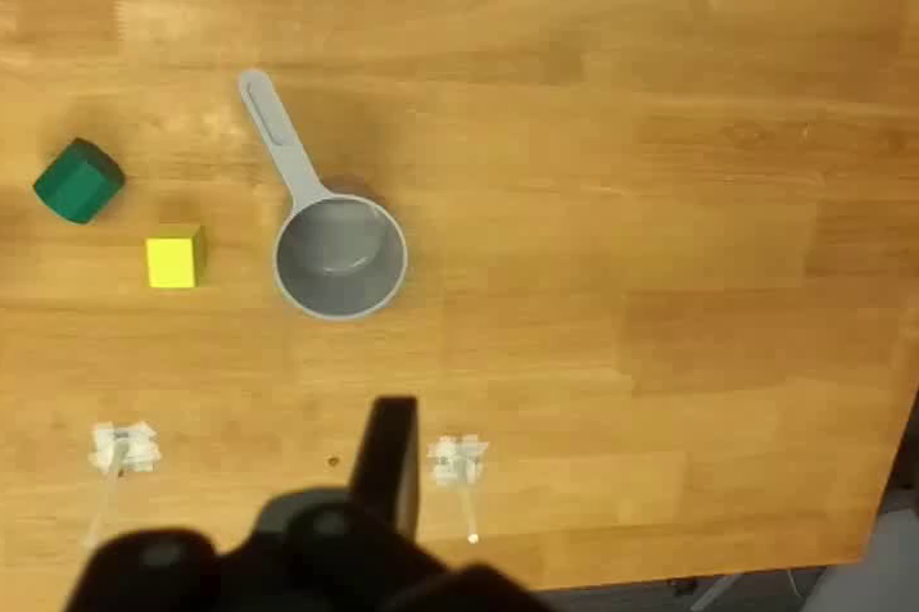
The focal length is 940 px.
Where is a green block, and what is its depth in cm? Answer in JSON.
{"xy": [80, 182], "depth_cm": 56.4}
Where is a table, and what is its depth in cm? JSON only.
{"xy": [719, 279], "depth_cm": 74.1}
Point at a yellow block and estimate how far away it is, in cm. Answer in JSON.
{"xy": [176, 261], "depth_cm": 60.5}
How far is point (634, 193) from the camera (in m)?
0.691
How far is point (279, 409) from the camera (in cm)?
70.4
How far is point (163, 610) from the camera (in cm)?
9.7
